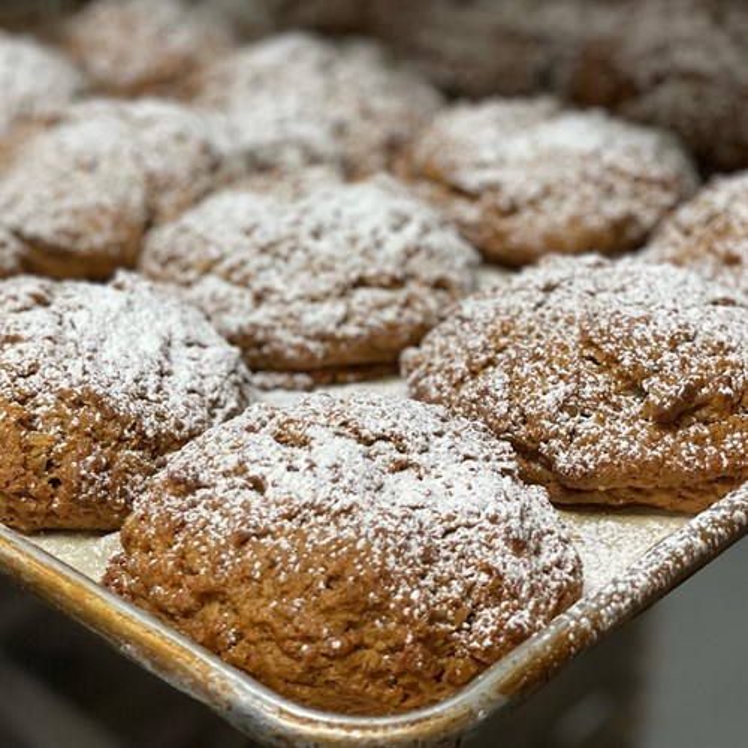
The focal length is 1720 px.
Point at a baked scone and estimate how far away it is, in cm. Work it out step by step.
Location: (350, 551)
Edge pixels: (121, 537), (579, 569)
Size in the image = √((579 − 121)² + (569 − 537)²) = 459 px
Actual size ≈ 10.2 cm
Depth = focal length × actual size / size in the image = 1720 × 10.2 / 459 = 38.2 cm
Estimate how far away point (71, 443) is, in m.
0.429
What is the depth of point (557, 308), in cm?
45.8
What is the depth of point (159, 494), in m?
0.405
